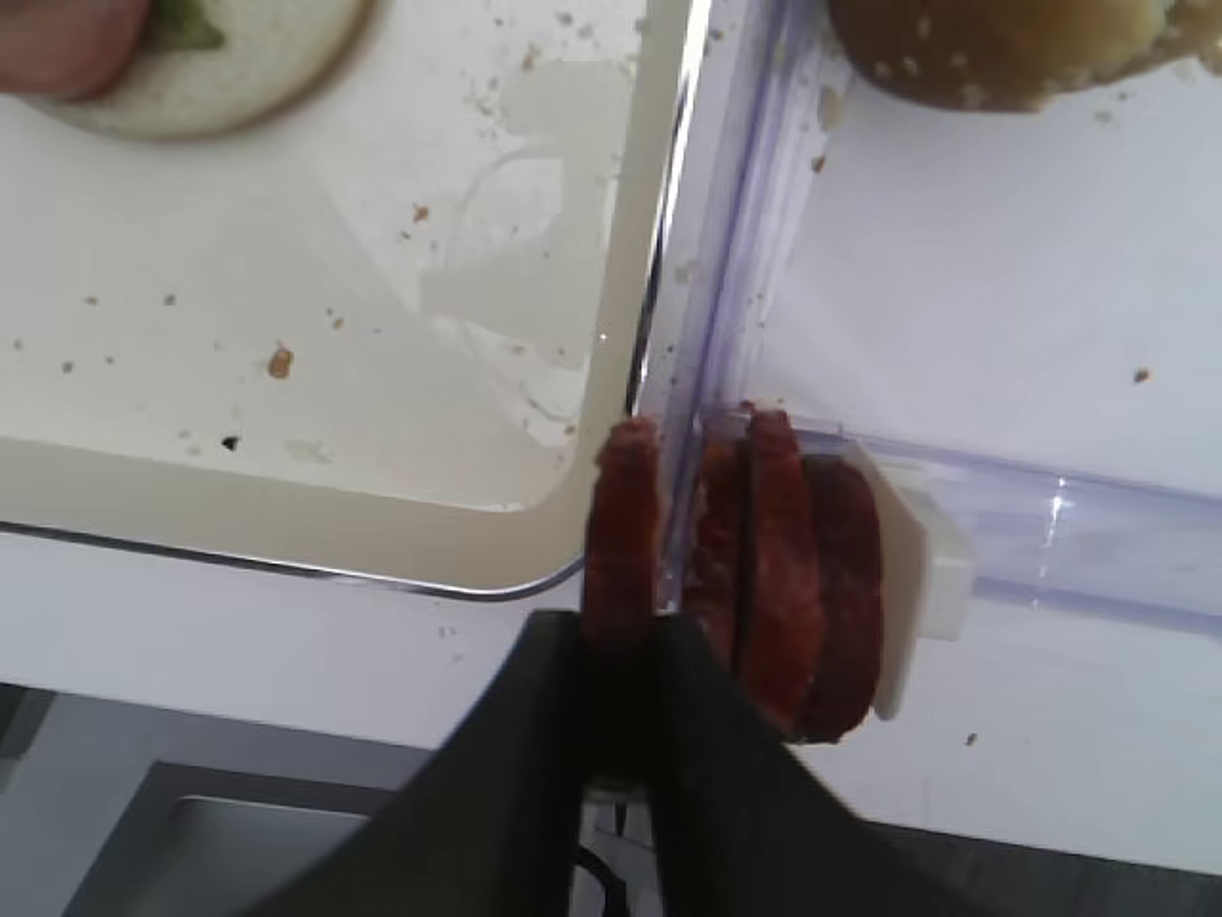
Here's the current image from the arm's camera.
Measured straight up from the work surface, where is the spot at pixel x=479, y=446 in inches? 0.0 in
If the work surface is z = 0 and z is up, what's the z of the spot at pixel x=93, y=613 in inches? 0.0 in
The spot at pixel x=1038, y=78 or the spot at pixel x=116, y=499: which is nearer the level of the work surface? the spot at pixel x=116, y=499
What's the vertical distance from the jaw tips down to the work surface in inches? 4.1 in
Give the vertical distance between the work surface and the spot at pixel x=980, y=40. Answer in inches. 3.0 in
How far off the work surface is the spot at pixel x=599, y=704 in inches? 4.5 in
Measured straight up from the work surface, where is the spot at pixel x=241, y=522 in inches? 0.6 in
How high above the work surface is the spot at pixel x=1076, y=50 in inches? 3.3 in
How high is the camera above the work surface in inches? 8.1 in
